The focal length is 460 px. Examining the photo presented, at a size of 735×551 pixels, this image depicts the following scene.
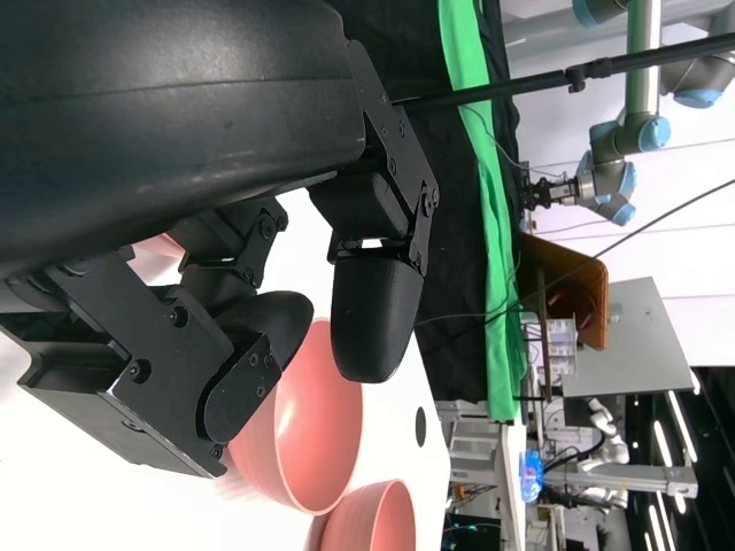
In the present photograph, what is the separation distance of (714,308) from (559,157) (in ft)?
3.608

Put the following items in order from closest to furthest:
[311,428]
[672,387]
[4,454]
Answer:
1. [4,454]
2. [311,428]
3. [672,387]

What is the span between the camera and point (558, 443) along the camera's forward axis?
3.136 meters

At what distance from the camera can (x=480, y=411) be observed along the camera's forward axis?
44.45 inches

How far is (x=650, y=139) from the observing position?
1.200m

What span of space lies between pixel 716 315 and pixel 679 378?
1.204 meters

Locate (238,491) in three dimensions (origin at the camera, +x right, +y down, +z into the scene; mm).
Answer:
(-87, 138, 289)

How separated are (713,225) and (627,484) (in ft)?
4.653

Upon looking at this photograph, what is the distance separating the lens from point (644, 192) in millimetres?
2446

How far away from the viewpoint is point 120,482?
0.211 metres

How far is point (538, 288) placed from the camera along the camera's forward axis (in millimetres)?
1197

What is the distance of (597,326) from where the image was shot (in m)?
1.122

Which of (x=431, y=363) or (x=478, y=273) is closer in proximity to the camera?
(x=478, y=273)

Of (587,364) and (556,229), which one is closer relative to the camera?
(587,364)

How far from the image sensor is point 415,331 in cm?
105.3

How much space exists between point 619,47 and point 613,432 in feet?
6.072

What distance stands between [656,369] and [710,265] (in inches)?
45.20

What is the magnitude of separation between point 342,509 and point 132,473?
0.702 ft

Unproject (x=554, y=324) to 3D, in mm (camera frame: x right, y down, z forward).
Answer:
(409, 110, 1032)

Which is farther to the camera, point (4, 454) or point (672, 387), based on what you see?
point (672, 387)

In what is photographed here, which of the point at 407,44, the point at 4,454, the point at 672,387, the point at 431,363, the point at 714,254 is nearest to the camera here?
the point at 4,454

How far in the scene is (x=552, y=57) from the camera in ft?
5.758

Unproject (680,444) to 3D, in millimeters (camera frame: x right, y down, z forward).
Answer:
(3345, 1848, 4915)
